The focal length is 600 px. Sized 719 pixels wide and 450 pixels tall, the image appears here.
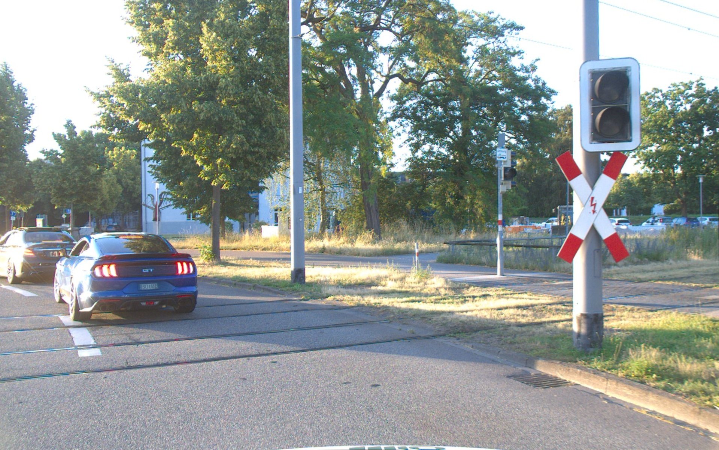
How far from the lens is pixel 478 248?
77.3 ft

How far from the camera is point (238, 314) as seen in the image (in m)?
10.3

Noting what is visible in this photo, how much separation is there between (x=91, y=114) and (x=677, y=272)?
19259mm

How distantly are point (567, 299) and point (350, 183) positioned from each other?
25.9 metres

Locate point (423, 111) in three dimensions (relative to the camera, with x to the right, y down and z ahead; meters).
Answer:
(3.54, -6.36, 36.64)

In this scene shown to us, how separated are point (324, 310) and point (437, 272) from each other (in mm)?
7906

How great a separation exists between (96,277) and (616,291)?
10235 mm

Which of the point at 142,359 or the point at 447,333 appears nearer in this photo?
the point at 142,359

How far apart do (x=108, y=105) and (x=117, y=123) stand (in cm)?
65

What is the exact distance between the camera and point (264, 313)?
33.4ft

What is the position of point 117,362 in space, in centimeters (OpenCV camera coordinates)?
(-277, 150, 676)

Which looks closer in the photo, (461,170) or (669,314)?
(669,314)

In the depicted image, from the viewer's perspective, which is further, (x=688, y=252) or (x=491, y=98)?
(x=491, y=98)

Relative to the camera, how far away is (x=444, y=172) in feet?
108

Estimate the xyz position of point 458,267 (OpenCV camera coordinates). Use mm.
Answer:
(2943, 1396, 19008)

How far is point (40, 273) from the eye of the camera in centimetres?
1541

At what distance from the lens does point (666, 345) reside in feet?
22.6

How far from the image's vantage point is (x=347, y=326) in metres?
9.21

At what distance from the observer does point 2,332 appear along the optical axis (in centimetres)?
853

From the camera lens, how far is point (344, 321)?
31.2ft

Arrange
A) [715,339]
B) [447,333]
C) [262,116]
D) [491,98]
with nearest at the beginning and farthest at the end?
[715,339] < [447,333] < [262,116] < [491,98]

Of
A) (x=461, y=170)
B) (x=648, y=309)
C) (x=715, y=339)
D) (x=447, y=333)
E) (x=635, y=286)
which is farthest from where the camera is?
(x=461, y=170)

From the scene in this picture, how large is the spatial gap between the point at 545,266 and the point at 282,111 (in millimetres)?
10163
